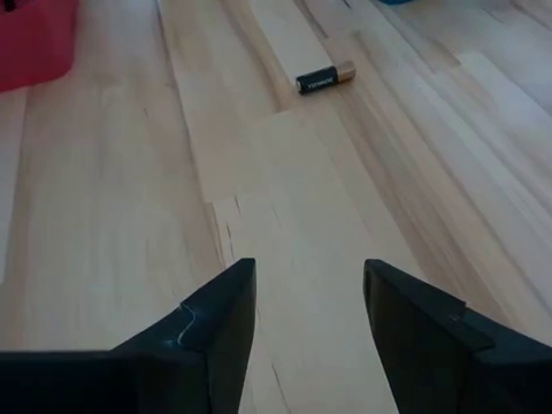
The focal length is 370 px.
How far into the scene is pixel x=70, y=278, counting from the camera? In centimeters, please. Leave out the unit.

24

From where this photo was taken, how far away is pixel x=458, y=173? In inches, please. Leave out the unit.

10

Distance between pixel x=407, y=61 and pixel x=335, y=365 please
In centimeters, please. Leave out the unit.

25

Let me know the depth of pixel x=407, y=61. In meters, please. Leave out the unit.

0.32

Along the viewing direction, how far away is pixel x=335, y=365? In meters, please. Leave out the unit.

0.19

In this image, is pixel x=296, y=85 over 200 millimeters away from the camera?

yes

